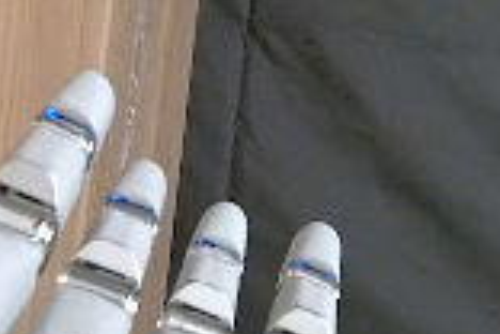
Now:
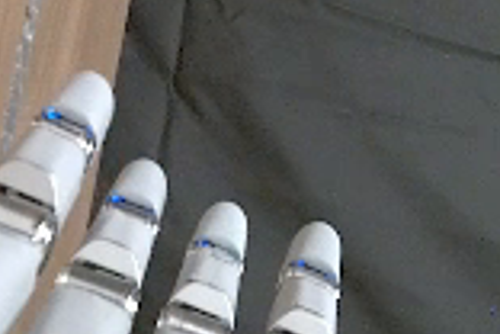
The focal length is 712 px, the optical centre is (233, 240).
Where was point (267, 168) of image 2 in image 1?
[338, 101]
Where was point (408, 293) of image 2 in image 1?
[474, 209]
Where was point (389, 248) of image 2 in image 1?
[456, 169]
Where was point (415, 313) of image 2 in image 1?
[486, 227]
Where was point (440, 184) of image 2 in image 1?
out of view
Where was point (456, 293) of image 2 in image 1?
out of view
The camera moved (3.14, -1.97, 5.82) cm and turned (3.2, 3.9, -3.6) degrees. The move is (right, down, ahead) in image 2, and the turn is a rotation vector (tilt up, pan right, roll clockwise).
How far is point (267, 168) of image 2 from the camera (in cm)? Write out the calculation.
Match in image 1: (338, 101)
Lens distortion: small, but non-square pixels can throw off triangulation
Estimated depth ≈ 64.1 cm
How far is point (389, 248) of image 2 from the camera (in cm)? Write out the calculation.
Match in image 1: (456, 169)
Lens distortion: small, but non-square pixels can throw off triangulation
Estimated depth ≈ 64.3 cm
